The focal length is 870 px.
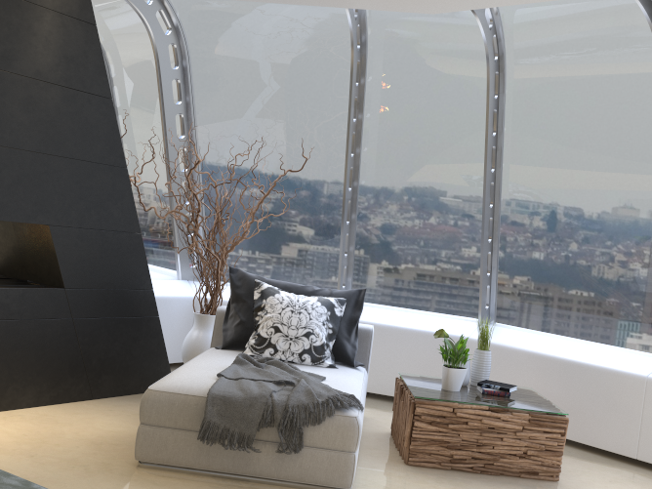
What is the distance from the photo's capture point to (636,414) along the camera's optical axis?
591cm

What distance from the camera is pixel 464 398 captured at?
5.33 m

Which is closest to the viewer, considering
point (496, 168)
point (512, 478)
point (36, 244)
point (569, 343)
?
point (512, 478)

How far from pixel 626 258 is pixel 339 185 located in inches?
97.9

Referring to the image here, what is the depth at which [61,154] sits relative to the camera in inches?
217

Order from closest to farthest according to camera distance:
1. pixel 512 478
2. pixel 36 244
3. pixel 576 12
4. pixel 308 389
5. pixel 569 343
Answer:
pixel 308 389 → pixel 512 478 → pixel 36 244 → pixel 576 12 → pixel 569 343

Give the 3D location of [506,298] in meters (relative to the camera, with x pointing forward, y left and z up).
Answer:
(7.30, -1.53, -0.46)

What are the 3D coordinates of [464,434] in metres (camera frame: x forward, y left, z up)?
(5.22, -0.84, -1.15)

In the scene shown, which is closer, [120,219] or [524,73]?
[120,219]

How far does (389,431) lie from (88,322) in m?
2.20

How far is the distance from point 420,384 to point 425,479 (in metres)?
0.84

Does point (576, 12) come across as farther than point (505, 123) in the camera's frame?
No

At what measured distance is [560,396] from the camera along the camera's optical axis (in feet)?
20.8

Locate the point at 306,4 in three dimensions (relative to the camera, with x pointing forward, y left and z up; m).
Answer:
(6.06, 0.13, 1.68)

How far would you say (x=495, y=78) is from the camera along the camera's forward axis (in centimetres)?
688

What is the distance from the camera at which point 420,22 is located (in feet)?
22.3

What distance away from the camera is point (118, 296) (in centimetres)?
606

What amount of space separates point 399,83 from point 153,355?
2.94 meters

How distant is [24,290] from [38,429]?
88cm

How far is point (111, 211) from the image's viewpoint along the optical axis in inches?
233

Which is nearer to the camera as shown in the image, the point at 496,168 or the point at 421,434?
the point at 421,434

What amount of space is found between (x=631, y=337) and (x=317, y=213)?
283 centimetres

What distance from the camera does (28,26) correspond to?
17.1ft
